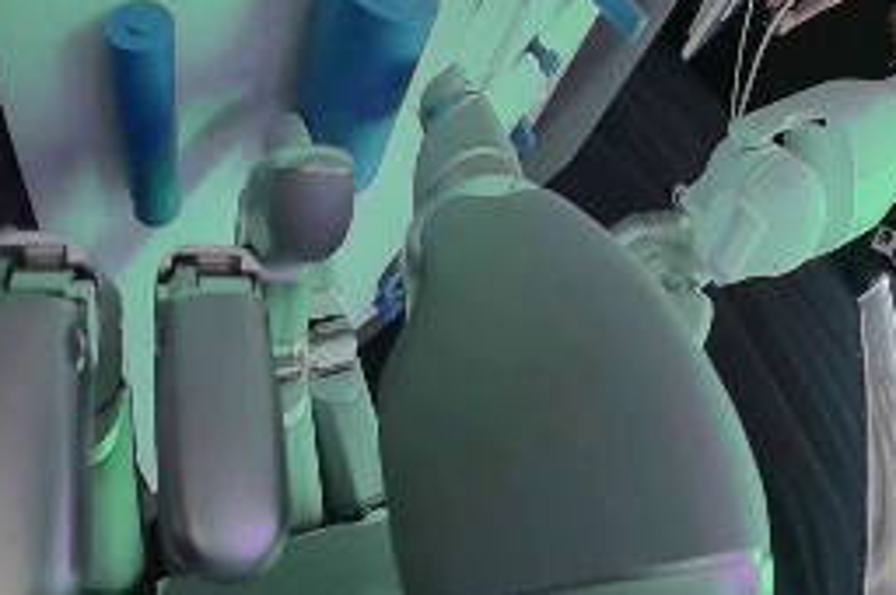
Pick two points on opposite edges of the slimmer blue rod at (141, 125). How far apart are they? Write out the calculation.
Real size ≈ 4.8 cm
Opposite edges: (137, 1), (145, 222)
Size in the image = √((145 − 137)² + (222 − 1)²) = 221 px
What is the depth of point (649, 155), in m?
1.616
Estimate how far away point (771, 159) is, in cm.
30.6
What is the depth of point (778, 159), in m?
0.303
